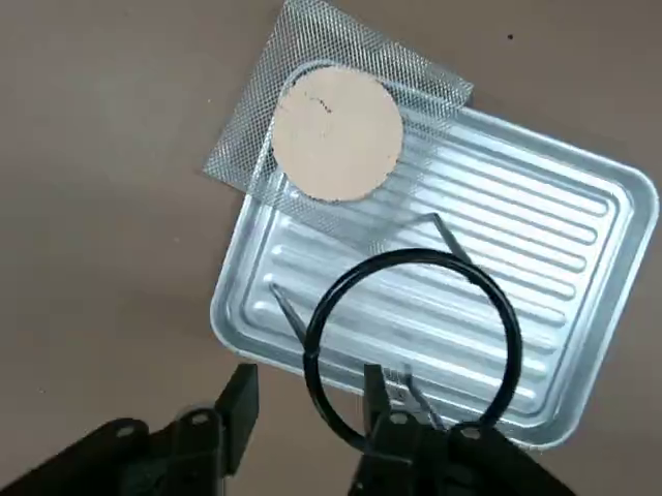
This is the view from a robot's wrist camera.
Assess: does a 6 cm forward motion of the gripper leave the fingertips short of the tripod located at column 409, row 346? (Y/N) Y
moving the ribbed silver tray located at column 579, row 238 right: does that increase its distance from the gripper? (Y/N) Y
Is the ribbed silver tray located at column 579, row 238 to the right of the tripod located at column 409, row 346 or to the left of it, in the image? right
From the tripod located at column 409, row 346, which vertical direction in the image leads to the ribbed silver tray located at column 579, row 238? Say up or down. up
